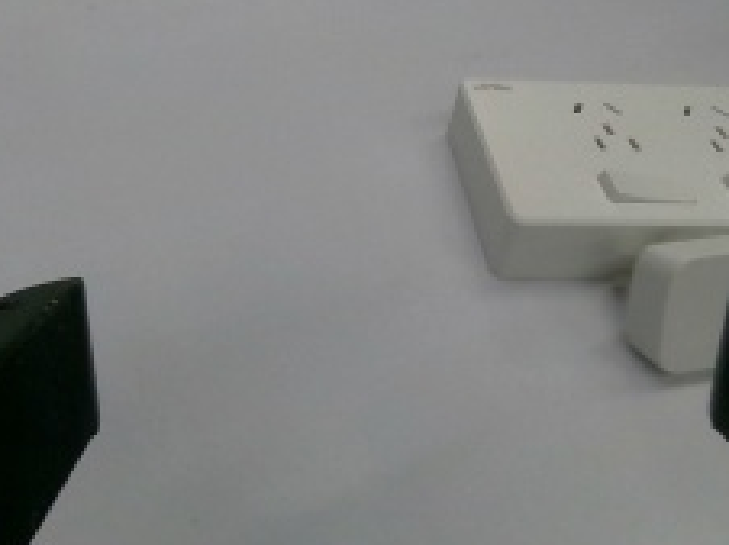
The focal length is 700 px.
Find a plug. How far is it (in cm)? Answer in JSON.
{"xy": [682, 272], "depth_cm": 18.8}
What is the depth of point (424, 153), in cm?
27.7
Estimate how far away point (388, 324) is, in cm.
21.1
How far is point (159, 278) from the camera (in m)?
0.218
